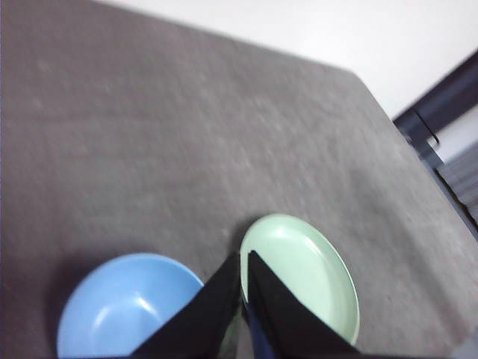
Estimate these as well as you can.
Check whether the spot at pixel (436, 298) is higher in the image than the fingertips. No.
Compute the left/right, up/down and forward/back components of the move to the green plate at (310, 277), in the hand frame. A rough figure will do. 0.09 meters to the right, 0.23 meters down and 0.30 meters forward to reach the green plate at (310, 277).
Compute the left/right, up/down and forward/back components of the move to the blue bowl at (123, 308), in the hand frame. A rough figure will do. 0.12 meters to the left, 0.17 meters down and 0.17 meters forward to reach the blue bowl at (123, 308).
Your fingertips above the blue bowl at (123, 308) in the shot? Yes.
